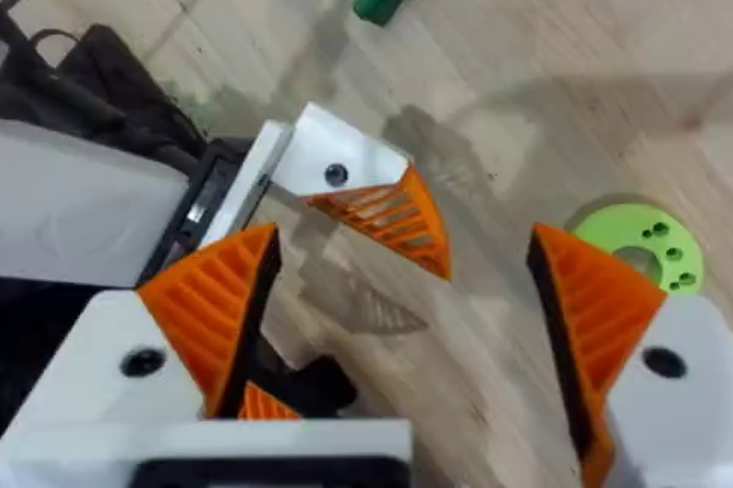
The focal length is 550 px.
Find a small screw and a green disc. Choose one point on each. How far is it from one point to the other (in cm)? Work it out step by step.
Small screw: pixel (337, 172), depth ≈ 25.2 cm
Green disc: pixel (632, 224), depth ≈ 36.8 cm
Offset in the image plane ≈ 18.7 cm
Depth offset = 36.8 - 25.2 = 11.6 cm
Total distance = √(offset in the image plane² + depth offset²) = √(18.7² + 11.6²) = 22.0 cm
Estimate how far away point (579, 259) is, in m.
0.152
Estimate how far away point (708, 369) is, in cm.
11.0
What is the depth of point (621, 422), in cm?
10.0
